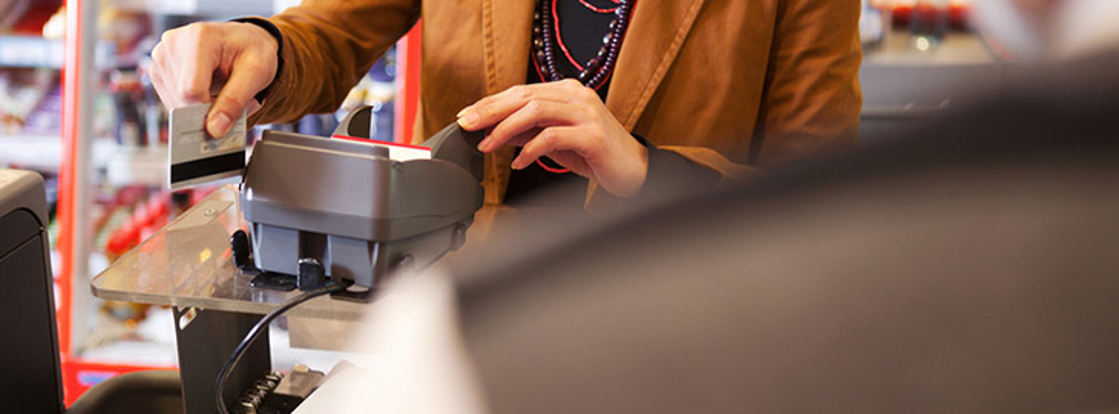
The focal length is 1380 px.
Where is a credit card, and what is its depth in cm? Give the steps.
Position in the image: (203, 149)
Edge pixels: (169, 140), (244, 160)
Size in the image = sqrt((244 - 169)^2 + (160 - 140)^2) = 78 px
Actual size: about 5.4 cm
Distance from the camera = focal length * actual size / size in the image = 1380 * 5.4 / 78 = 95.5 cm
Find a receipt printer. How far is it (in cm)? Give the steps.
Position in the image: (357, 203)
Edge pixels: (244, 215), (480, 187)
Size in the image = sqrt((480 - 244)^2 + (215 - 187)^2) = 238 px
Actual size: about 16.0 cm
Distance from the camera = focal length * actual size / size in the image = 1380 * 16.0 / 238 = 92.8 cm
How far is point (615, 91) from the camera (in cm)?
133.1
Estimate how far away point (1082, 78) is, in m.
0.457
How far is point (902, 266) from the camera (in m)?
0.469
